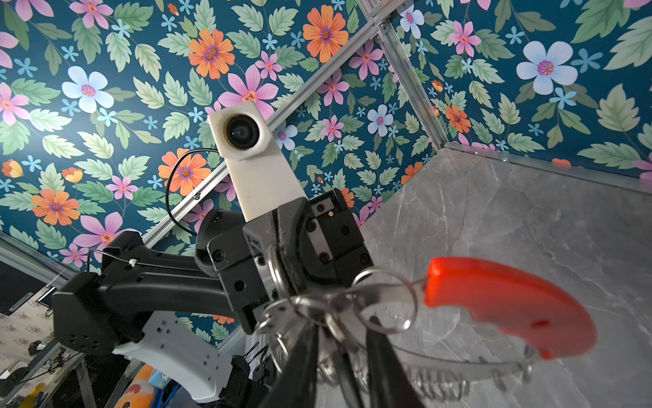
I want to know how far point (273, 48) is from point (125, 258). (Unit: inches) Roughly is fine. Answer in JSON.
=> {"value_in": 21}
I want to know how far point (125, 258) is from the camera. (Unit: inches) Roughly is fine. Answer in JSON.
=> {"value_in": 11}
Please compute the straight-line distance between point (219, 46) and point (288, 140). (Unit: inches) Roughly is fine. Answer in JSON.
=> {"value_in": 10}
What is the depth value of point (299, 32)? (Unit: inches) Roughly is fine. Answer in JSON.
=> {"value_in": 23}
